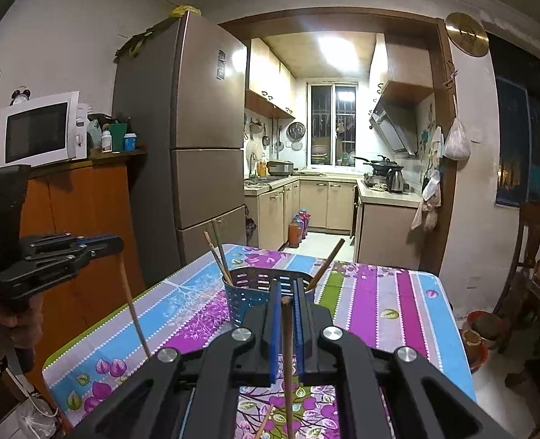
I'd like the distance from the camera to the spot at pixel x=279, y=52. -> Roughly 234 cm.
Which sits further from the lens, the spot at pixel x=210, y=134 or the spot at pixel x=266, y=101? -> Looks like the spot at pixel x=266, y=101.
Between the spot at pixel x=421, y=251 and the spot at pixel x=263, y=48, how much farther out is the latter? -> The spot at pixel x=263, y=48 sits 47 cm further back.
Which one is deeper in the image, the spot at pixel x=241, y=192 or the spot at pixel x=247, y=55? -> I think the spot at pixel x=247, y=55.
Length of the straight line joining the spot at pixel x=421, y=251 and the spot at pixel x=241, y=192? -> 141 cm or so.
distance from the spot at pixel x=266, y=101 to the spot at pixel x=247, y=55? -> ~66 cm
